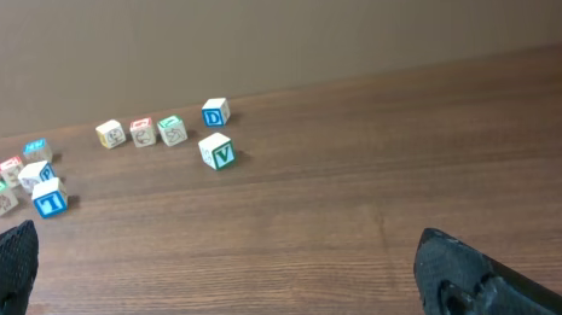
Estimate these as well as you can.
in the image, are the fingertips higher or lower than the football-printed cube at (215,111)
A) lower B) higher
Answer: A)
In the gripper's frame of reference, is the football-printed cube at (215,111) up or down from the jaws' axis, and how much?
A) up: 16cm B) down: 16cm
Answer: B)
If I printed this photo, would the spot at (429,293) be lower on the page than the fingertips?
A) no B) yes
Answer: B)
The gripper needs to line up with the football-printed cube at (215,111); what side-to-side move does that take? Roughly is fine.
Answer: Left: 2cm.
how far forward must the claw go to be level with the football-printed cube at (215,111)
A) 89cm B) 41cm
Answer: B)
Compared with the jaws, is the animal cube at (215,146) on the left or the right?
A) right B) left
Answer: B)
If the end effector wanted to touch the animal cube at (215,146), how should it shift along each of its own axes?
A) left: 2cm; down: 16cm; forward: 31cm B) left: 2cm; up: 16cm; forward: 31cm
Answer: A)
